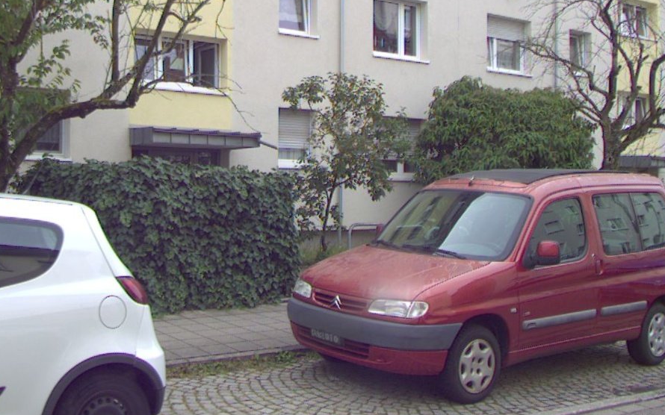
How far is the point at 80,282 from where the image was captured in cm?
377

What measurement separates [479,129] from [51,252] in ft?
43.2

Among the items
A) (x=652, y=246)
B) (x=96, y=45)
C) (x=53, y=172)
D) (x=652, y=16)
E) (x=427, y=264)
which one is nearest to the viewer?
(x=427, y=264)

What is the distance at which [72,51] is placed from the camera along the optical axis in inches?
496

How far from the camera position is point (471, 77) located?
56.5ft

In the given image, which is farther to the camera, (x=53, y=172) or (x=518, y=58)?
(x=518, y=58)

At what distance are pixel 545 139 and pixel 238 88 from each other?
6.32 metres

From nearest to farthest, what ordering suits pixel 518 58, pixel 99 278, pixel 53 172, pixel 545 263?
pixel 99 278
pixel 545 263
pixel 53 172
pixel 518 58

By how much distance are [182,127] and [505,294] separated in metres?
8.23

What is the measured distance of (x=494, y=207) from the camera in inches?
329

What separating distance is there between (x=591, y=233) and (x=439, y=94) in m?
10.1

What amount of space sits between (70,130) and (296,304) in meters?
8.07

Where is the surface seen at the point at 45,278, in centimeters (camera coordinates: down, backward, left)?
(36, -366, 150)

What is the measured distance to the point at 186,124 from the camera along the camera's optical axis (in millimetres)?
14227

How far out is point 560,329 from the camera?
6.77 m

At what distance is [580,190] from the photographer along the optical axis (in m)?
7.05

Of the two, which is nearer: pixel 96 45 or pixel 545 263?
pixel 545 263

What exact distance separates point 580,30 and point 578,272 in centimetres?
1767

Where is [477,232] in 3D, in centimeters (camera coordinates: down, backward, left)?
(24, -783, -141)

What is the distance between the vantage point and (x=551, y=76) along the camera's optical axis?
21.7m

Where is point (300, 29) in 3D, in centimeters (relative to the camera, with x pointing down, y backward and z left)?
(-373, -1607, 71)

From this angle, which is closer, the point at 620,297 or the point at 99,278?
the point at 99,278

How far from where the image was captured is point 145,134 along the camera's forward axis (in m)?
12.6
